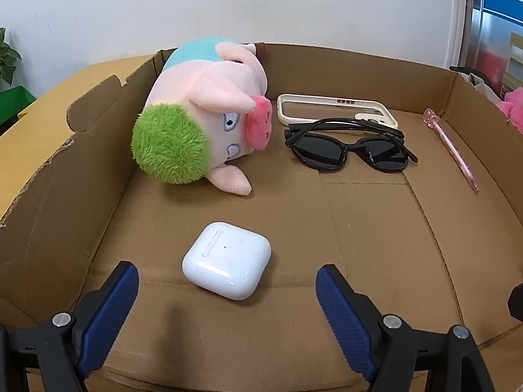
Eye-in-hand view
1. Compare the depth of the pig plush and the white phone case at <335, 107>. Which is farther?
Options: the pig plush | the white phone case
the white phone case
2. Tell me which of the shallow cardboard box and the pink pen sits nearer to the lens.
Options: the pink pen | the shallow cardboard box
the shallow cardboard box
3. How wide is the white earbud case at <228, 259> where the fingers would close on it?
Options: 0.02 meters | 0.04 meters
0.04 meters
